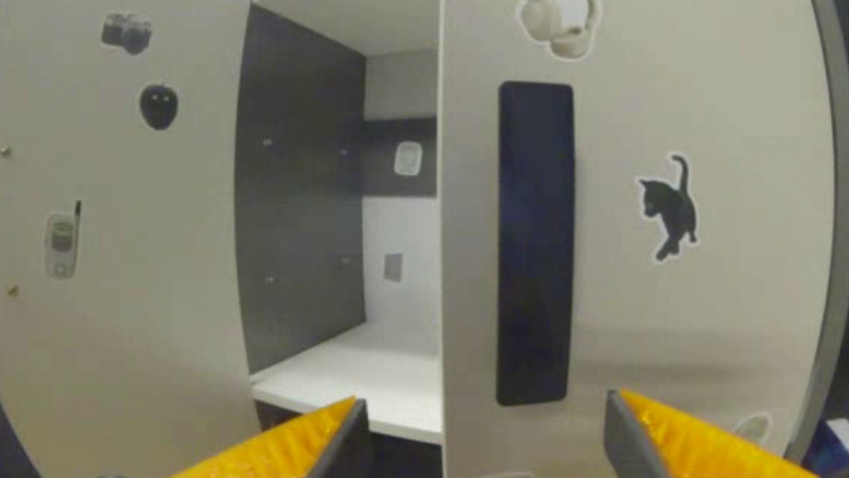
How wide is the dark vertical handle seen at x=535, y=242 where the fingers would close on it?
The dark vertical handle seen at x=535, y=242: about 3.6 centimetres.

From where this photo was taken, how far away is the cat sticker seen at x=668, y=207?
About 22.8 centimetres from the camera.

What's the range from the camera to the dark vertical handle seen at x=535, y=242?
It's 21.9 centimetres away.

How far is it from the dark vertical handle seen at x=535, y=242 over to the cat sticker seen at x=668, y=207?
Looks like 7.3 centimetres.

